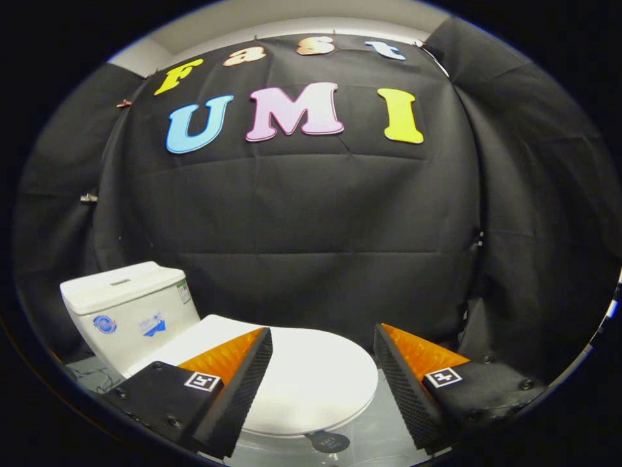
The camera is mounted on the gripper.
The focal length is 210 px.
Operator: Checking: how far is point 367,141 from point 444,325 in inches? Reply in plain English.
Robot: That's roughly 37.0 inches.
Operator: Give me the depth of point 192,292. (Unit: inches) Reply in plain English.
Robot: The camera is 28.6 inches from point 192,292.
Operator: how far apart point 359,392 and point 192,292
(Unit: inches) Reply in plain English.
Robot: Roughly 29.0 inches.
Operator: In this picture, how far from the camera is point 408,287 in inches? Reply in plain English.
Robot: 28.1 inches, roughly.
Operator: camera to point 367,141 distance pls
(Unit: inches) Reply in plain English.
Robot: Approximately 27.3 inches.
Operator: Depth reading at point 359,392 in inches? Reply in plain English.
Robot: Estimated at 9.2 inches.
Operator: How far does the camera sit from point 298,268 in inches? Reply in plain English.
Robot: 28.3 inches or so.
